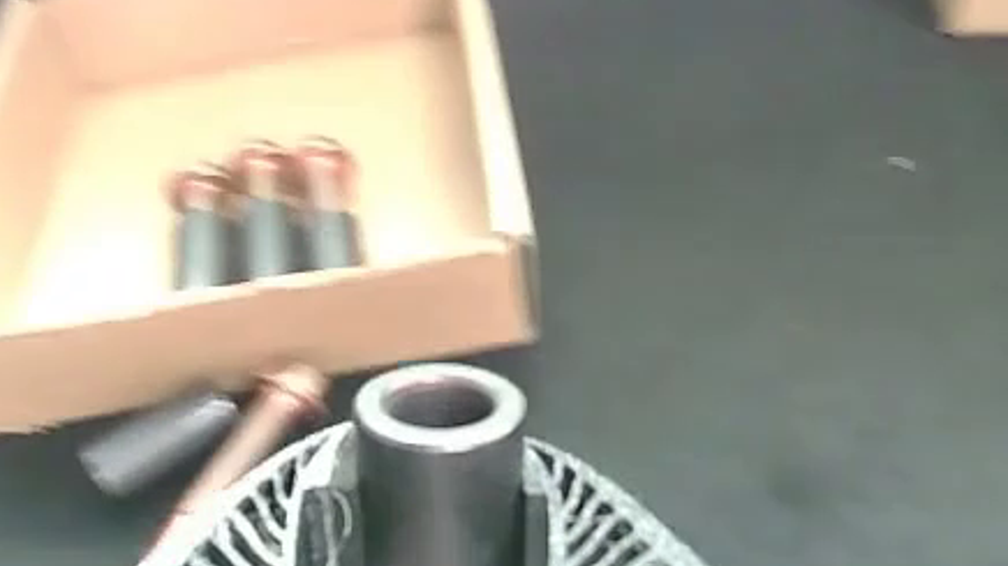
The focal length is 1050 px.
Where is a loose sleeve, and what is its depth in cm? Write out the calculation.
Pixel: (160, 440)
Edges: (87, 471), (239, 415)
Size in pixels = √((239 − 87)² + (471 − 415)²) = 162 px
True size ≈ 3.8 cm
Distance from the camera = focal length × true size ÷ size in pixels = 1050 × 3.8 ÷ 162 = 24.6 cm
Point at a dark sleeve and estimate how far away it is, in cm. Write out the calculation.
Pixel: (438, 548)
Edges: (361, 535), (525, 535)
Size in pixels = 525 − 361 = 164 px
True size ≈ 1.9 cm
Distance from the camera = focal length × true size ÷ size in pixels = 1050 × 1.9 ÷ 164 = 12.2 cm
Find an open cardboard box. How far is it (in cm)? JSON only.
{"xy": [243, 331], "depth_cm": 25.5}
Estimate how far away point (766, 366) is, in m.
0.262
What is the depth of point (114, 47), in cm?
36.6
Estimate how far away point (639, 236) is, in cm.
30.0
